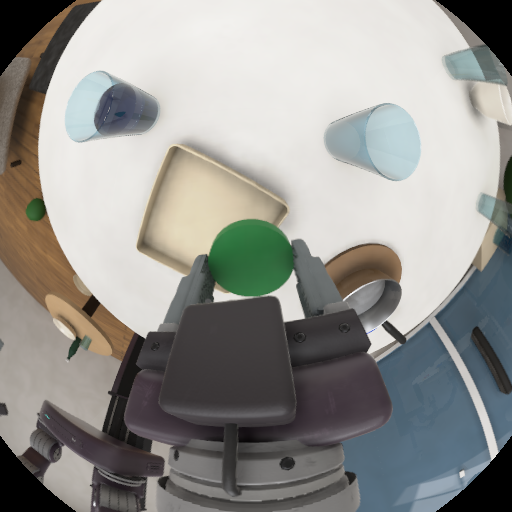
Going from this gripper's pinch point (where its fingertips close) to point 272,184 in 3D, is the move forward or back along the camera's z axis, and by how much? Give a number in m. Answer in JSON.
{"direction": "forward", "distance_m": 0.079}

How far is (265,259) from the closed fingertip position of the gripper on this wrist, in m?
0.015

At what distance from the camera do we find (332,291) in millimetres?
93

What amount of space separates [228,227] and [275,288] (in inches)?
2.67

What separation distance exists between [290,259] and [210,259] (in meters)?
0.064

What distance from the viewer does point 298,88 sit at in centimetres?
16.7

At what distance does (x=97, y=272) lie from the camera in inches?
12.11

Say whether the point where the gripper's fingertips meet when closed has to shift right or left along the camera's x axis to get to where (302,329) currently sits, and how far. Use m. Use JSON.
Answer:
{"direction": "right", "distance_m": 0.022}

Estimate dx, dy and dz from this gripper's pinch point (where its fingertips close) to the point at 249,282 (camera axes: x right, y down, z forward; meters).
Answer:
(-0.002, 0.019, 0.002)

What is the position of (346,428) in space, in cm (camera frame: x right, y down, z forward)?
(2.5, 4.8, 3.2)

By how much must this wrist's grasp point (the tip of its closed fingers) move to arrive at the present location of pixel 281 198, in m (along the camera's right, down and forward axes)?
(0.037, -0.079, 0.078)

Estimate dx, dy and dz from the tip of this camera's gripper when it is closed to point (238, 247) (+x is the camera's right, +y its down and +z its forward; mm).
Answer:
(-9, -10, -16)

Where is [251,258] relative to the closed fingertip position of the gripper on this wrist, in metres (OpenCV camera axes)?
(0.000, -0.002, -0.011)

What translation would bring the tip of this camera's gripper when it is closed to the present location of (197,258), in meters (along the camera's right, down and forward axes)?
(-0.043, -0.002, -0.011)

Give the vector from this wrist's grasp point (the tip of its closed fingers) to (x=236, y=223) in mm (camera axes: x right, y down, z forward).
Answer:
(-11, -28, -19)

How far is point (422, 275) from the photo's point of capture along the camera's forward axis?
337mm

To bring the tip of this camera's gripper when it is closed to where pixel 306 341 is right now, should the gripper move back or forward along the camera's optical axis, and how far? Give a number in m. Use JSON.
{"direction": "back", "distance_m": 0.096}

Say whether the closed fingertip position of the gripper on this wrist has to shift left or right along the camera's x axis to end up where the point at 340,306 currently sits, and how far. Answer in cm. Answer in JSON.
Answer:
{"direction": "right", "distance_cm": 4.4}

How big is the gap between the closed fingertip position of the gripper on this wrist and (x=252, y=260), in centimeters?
1.0

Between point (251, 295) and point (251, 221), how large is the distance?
0.224 feet
